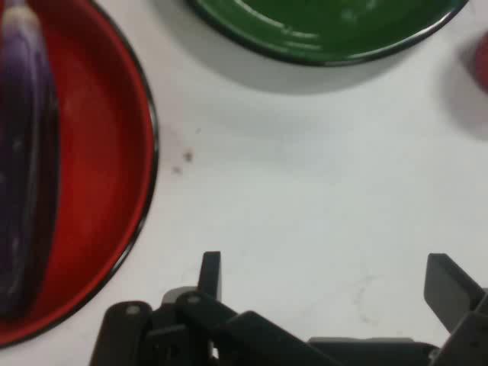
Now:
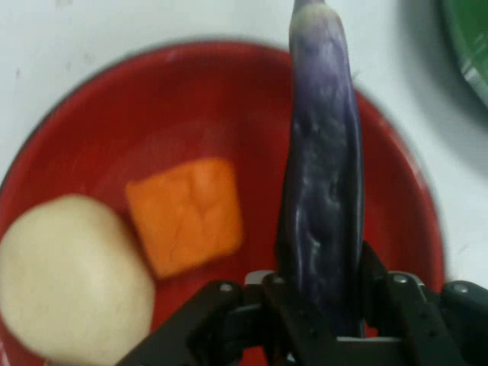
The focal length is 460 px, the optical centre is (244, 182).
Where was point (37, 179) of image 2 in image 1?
out of view
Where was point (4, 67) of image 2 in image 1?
out of view
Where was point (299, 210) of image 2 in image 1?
out of view
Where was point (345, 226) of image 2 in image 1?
out of view
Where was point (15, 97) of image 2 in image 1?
out of view
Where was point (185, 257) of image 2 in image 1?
out of view
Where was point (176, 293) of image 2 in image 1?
out of view
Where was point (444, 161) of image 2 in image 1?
[182, 54]
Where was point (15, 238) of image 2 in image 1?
out of view
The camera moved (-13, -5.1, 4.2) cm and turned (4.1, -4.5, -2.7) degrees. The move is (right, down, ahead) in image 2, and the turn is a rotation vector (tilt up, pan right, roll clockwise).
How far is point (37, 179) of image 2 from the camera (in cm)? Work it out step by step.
In image 1: out of view, so can't triangulate
Depth ≈ 26.8 cm
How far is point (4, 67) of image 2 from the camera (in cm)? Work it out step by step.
In image 1: out of view, so can't triangulate
Depth ≈ 29.9 cm
